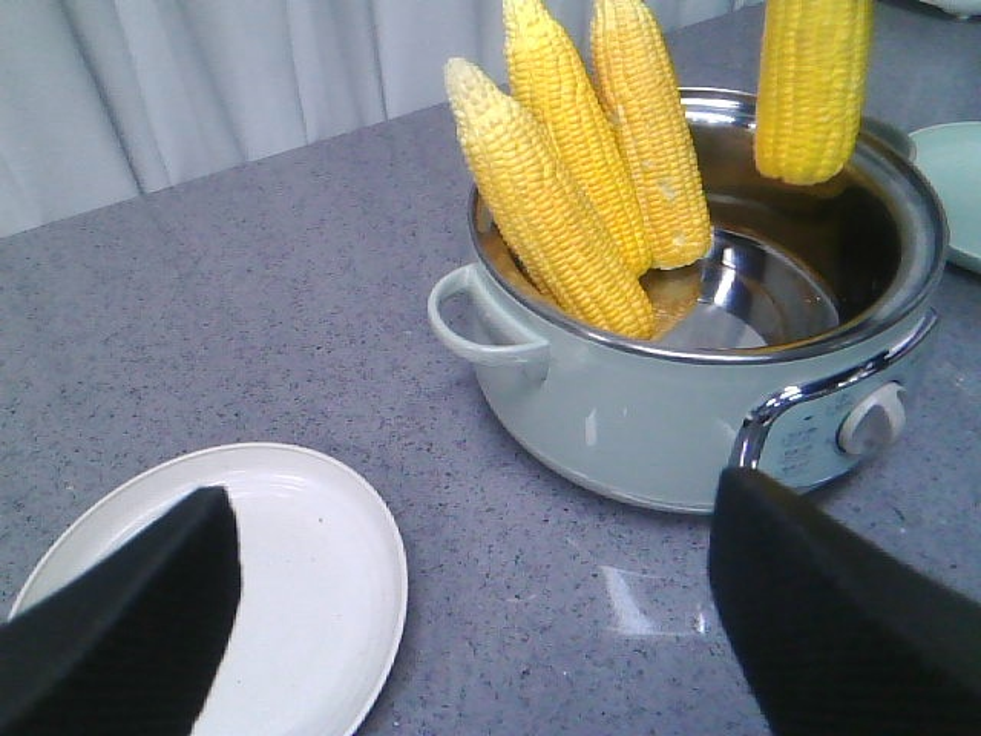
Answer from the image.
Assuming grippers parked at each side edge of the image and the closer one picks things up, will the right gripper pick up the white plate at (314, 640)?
No
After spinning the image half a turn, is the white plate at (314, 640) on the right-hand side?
Yes
